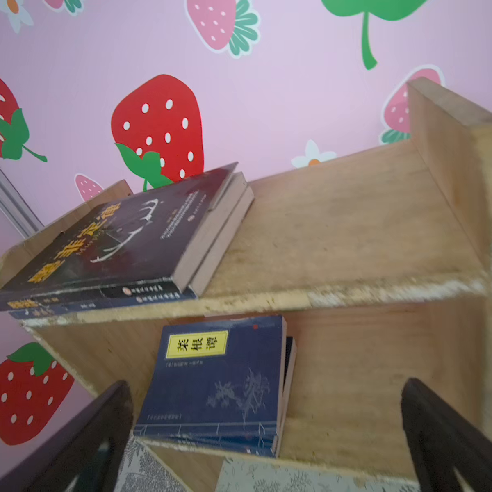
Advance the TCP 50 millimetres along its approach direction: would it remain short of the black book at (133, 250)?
Yes.
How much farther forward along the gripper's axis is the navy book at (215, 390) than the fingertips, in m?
About 0.161 metres.
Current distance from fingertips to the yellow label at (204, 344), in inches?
About 12.2 inches.
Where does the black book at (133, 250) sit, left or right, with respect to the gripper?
Left.
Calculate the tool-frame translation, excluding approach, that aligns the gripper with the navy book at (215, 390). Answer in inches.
Left by 2.5 inches, down by 8.3 inches.
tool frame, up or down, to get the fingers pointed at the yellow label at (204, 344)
Down.
